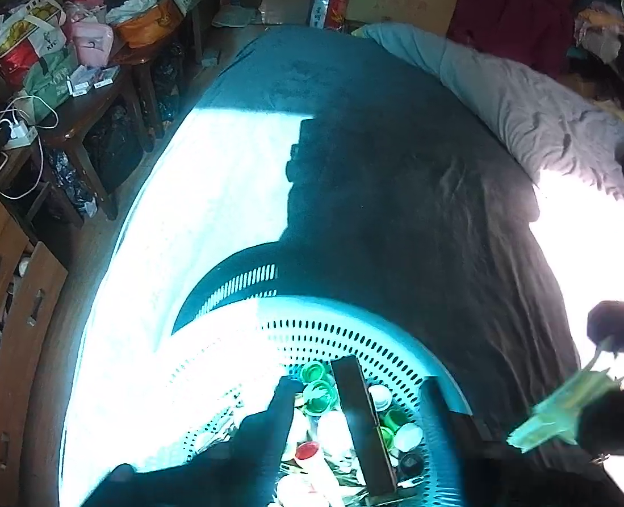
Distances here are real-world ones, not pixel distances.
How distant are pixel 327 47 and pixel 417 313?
832 mm

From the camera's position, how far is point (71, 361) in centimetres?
84.0

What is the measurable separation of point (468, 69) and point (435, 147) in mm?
317

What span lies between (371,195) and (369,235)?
0.09 metres

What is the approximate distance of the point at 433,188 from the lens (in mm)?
609

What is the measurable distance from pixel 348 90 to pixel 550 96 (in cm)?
65.2

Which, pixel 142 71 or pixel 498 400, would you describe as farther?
pixel 142 71

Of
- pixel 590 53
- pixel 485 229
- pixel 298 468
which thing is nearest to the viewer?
pixel 298 468

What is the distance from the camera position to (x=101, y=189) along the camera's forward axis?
40.99 inches

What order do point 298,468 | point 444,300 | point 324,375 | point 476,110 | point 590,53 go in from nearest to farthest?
point 298,468 → point 324,375 → point 444,300 → point 476,110 → point 590,53

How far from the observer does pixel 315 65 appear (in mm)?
828

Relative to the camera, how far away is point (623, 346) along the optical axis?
0.06 metres

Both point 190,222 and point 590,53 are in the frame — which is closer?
point 190,222

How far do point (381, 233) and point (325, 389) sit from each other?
0.27 meters

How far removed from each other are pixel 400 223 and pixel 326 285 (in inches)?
6.76

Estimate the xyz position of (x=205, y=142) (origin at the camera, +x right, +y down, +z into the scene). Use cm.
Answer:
(-21.0, -21.8, 63.4)

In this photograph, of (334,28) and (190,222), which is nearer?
(190,222)

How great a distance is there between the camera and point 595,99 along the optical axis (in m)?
1.10

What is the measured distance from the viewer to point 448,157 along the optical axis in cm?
66.4

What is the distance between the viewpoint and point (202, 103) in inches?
27.97

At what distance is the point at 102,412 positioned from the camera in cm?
35.5

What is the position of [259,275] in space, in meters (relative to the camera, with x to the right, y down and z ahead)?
(-0.075, 0.031, 0.489)

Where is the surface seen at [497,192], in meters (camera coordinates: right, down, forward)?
(0.372, -0.134, 0.626)
